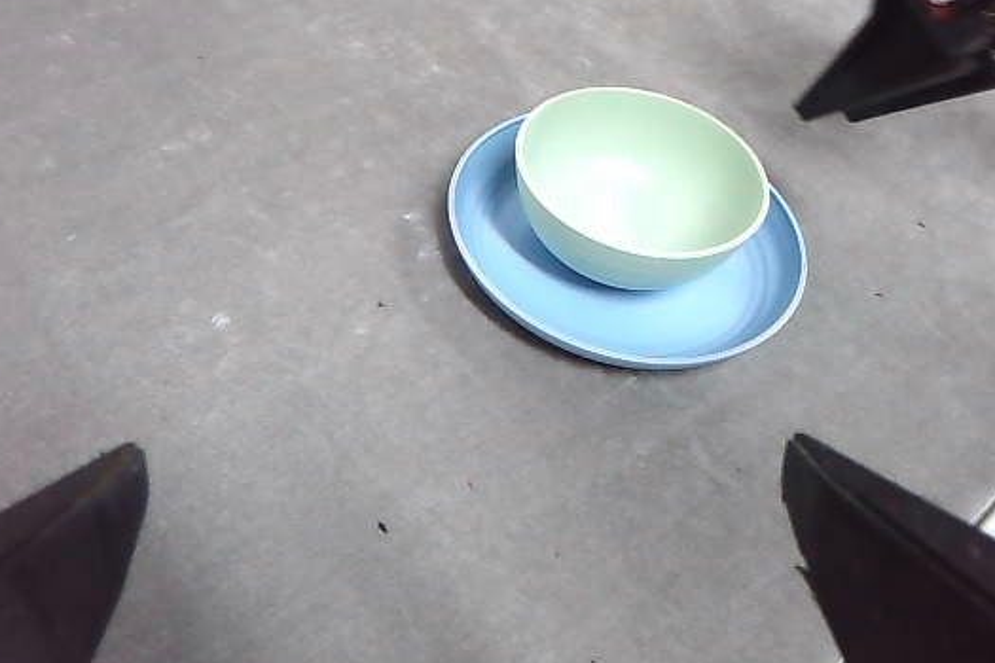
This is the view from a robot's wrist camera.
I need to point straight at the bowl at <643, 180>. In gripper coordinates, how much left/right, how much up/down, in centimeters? 10.5 cm right and 6.8 cm down
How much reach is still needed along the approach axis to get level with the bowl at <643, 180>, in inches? 15.7 in
